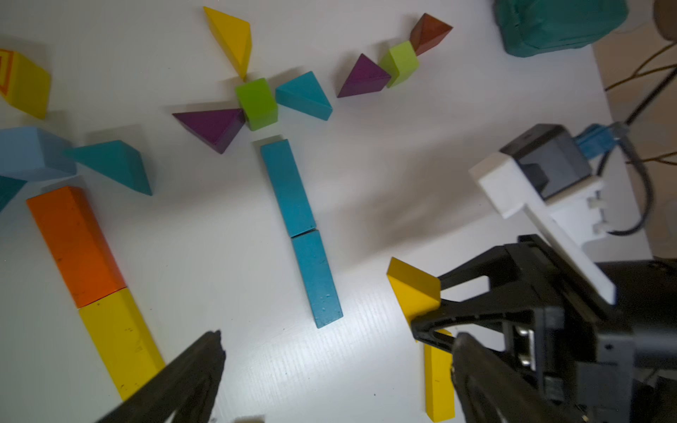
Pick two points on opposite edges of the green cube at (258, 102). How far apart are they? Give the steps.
Physical size ≈ 3.1 cm
Endpoints: (243, 109), (274, 97)
Size in pixels = √((274 - 243)² + (109 - 97)²) = 33 px
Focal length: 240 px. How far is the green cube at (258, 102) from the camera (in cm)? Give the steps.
Depth = focal length · physical size / size in pixels = 240 · 3.1 / 33 = 22.5 cm
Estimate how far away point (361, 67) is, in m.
0.251
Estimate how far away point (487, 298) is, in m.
0.149
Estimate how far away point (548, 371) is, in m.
0.132
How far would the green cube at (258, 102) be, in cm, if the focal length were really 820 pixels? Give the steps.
Depth = focal length · physical size / size in pixels = 820 · 3.1 / 33 = 77.0 cm
